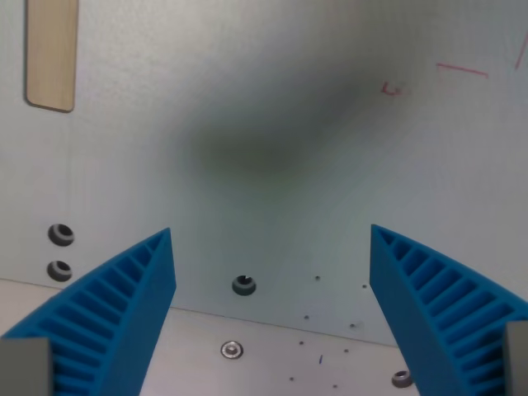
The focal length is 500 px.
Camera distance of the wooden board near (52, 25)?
307mm
